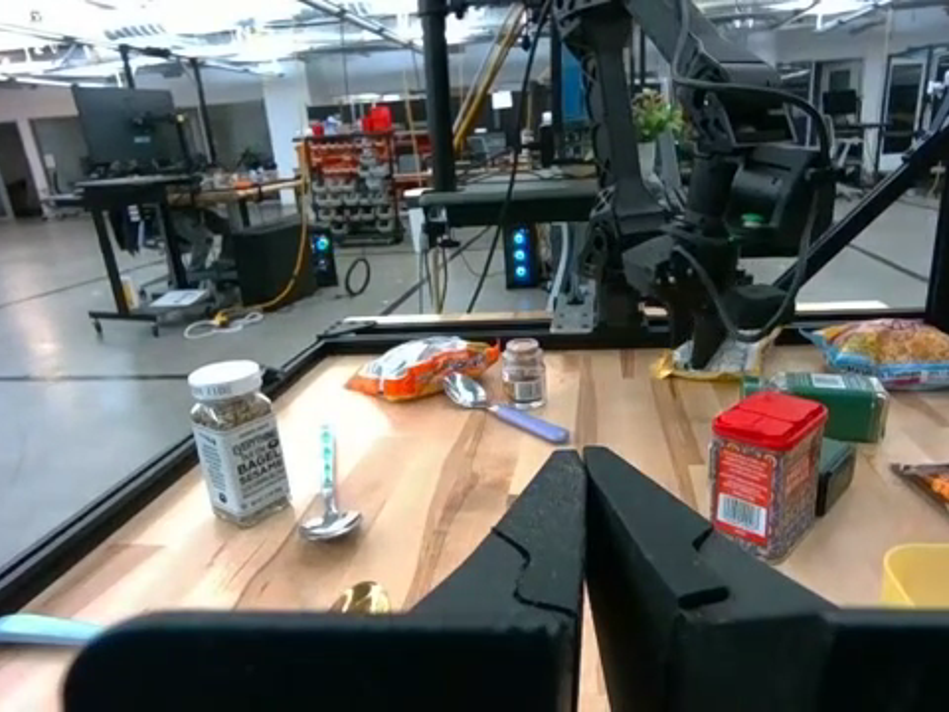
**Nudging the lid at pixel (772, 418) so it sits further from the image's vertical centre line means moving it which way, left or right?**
right

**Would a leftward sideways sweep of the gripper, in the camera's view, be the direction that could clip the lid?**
no

